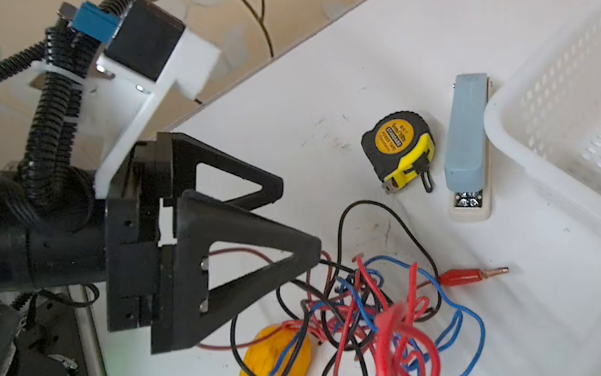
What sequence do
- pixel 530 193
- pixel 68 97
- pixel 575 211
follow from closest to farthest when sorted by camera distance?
pixel 68 97 → pixel 575 211 → pixel 530 193

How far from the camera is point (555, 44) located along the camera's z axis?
33.9cm

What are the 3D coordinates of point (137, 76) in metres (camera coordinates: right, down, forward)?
(-0.074, -0.052, 0.241)

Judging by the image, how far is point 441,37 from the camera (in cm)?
55.4

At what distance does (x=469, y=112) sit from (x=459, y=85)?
0.043m

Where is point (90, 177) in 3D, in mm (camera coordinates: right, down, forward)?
(-97, -6, 252)

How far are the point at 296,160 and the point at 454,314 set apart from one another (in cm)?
24.8

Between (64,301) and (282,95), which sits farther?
(282,95)

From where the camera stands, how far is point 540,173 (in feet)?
0.938

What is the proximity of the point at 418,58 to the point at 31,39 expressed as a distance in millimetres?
447

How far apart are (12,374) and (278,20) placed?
0.501 meters

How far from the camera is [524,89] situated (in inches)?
13.18

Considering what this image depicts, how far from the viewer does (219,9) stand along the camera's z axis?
0.659 meters

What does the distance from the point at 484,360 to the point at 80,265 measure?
0.902 feet

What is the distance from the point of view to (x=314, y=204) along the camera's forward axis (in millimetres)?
487

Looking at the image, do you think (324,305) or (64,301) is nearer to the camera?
(324,305)

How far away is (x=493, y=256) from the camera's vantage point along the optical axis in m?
0.374

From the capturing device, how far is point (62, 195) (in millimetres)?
241

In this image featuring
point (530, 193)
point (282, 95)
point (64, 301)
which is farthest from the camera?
point (282, 95)

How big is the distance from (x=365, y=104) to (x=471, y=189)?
20.6 centimetres

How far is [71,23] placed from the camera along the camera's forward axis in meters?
0.237

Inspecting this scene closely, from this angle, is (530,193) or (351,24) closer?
(530,193)

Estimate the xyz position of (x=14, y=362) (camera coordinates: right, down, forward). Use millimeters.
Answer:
(-210, 123, 425)
